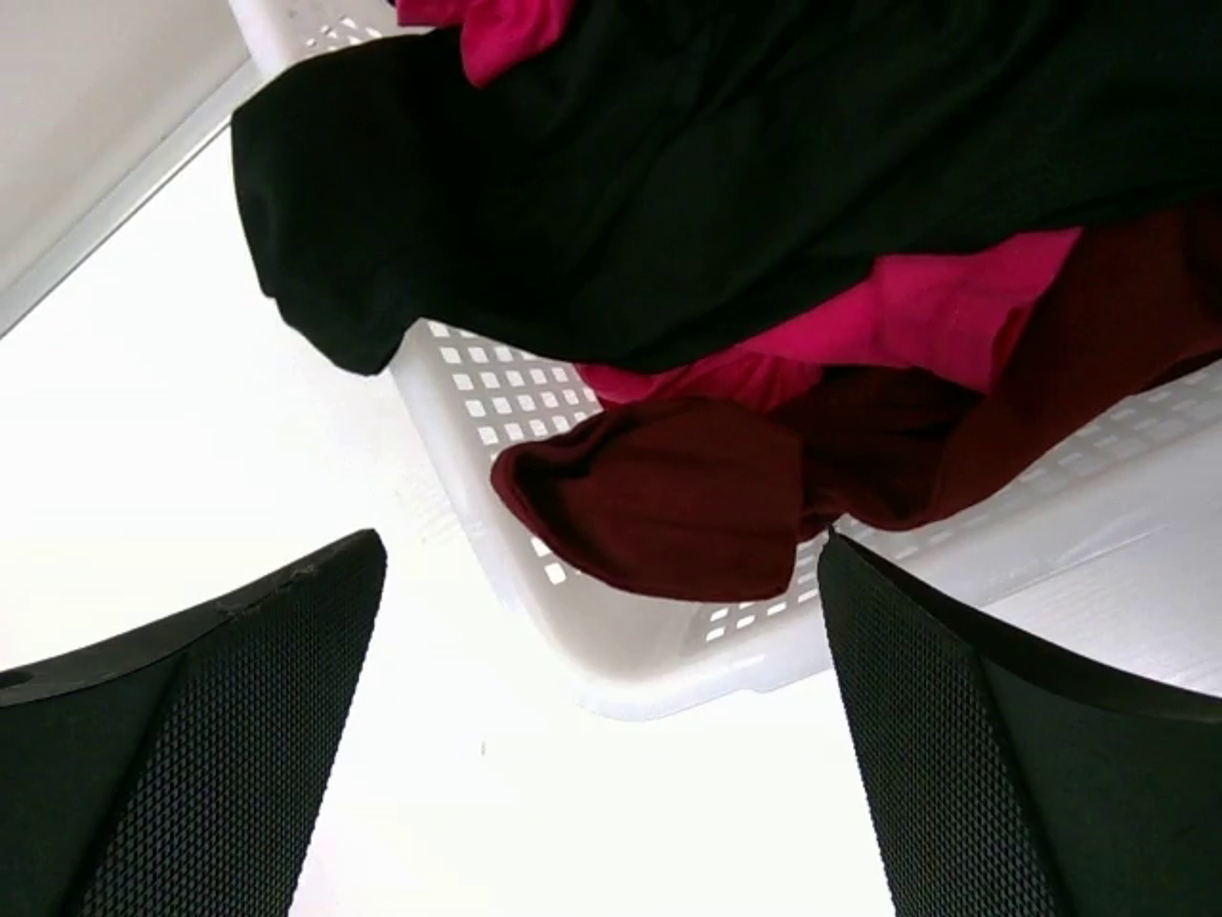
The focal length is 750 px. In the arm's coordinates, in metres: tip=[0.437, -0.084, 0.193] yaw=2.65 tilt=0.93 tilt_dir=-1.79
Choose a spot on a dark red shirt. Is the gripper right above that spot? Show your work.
Dark red shirt: at (697, 497)
Going straight down, the gripper lands at: (702, 519)
Error right in the image ≈ -0.002 m
Error up in the image ≈ 0.007 m
Image right, in the arm's axes = (cos(yaw), sin(yaw)) = (cos(2.65), sin(2.65)) = (-0.882, 0.472)
Image up, in the arm's axes = (-sin(yaw), cos(yaw)) = (-0.472, -0.882)
Move = error right * image right + error up * image up = -0.002 * (-0.882, 0.472) + 0.007 * (-0.472, -0.882) = (-0.002, -0.007) m
New position = tip + move = (0.437, -0.084) + (-0.002, -0.007) = (0.435, -0.091) m
Distance to move = sqrt((-0.002)^2 + (-0.007)^2) = 0.007 m
Lined up (within 0.02 m)? 0.007 < 0.02, so yes
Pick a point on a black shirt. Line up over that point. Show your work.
Black shirt: at (726, 174)
Going straight down, the gripper lands at: (702, 519)
Error right in the image ≈ 0.000 m
Error up in the image ≈ 0.117 m
Image right, in the arm's axes = (cos(yaw), sin(yaw)) = (cos(2.65), sin(2.65)) = (-0.882, 0.472)
Image up, in the arm's axes = (-sin(yaw), cos(yaw)) = (-0.472, -0.882)
Move = error right * image right + error up * image up = 0.000 * (-0.882, 0.472) + 0.117 * (-0.472, -0.882) = (-0.055, -0.103) m
New position = tip + move = (0.437, -0.084) + (-0.055, -0.103) = (0.382, -0.187) m
Distance to move = sqrt((-0.055)^2 + (-0.103)^2) = 0.117 m
Already lined up (within 0.02 m)? 0.117 >= 0.02, so no
